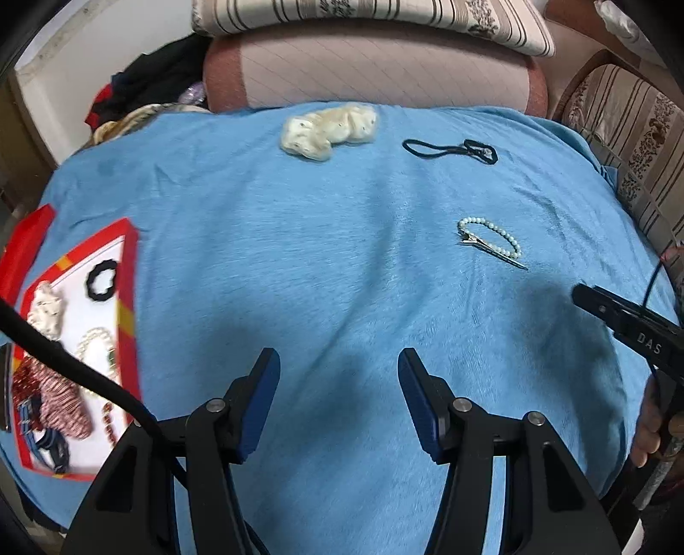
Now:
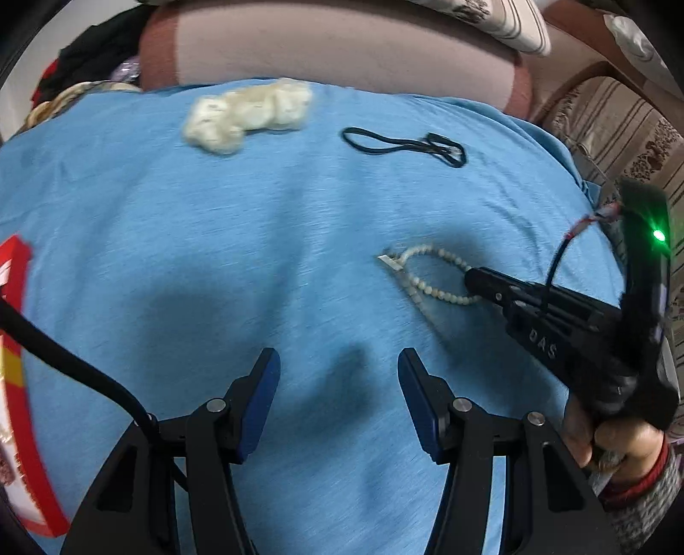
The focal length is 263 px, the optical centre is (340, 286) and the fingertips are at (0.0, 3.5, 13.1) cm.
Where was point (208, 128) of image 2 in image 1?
[303, 141]
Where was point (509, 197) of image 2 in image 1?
[533, 183]
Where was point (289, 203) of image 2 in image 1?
[377, 192]
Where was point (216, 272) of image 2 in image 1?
[334, 236]
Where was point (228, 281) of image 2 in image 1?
[343, 243]
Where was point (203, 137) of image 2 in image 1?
[302, 148]
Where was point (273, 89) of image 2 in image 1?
[347, 112]
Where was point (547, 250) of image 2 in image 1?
[567, 220]
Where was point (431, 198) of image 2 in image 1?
[473, 186]
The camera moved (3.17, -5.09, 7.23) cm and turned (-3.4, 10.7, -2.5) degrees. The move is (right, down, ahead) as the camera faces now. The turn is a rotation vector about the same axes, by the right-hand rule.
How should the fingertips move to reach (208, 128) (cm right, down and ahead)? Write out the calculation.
Same point in image 1: (303, 141)
Lens distortion: too large to triangulate
Estimated depth ≈ 18.2 cm
Right of the camera ≈ -11.8 cm
Down from the camera ≈ -14.1 cm
Offset = (right, down, depth) − fingertips = (-11.8, -14.1, 18.2) − (0.0, 3.5, 13.1) = (-11.8, -17.6, 5.1) cm
Is that point where the fingertips would close? no
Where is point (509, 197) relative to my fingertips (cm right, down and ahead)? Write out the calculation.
Same point in image 1: (533, 183)
Lens distortion: too large to triangulate
Estimated depth ≈ 23.5 cm
Right of the camera ≈ 18.7 cm
Down from the camera ≈ -9.8 cm
Offset = (right, down, depth) − fingertips = (18.7, -9.8, 23.5) − (0.0, 3.5, 13.1) = (18.7, -13.3, 10.4) cm
Is that point where the fingertips would close? no
